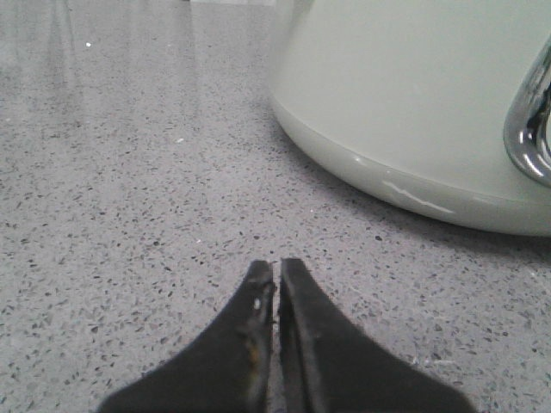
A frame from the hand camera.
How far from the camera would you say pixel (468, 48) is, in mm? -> approximately 158 millimetres
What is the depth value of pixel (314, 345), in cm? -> approximately 7.0 centimetres
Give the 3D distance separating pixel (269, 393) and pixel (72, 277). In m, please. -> approximately 0.094 metres
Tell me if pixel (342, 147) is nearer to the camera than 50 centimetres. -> yep
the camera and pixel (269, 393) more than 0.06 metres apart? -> yep
